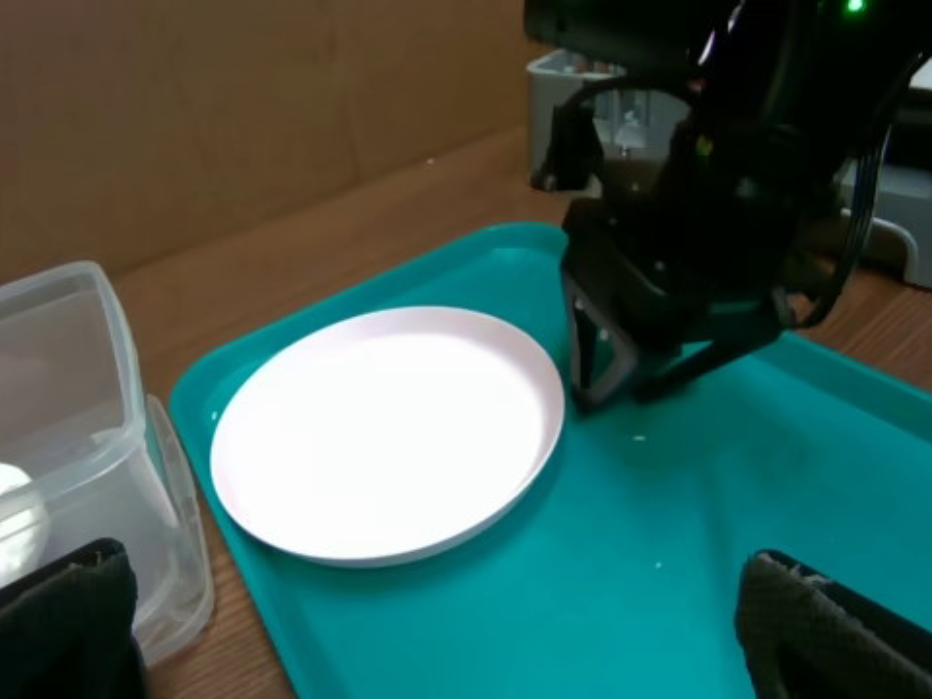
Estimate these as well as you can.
Q: Should the TCP slide left or right to align with the large white plate near (x=391, y=426)? Answer in JSON.
A: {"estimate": "left"}
Q: In gripper-forward terms, how far away is the large white plate near (x=391, y=426) from the tips in cm? Answer in JSON.
A: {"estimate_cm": 22.4}
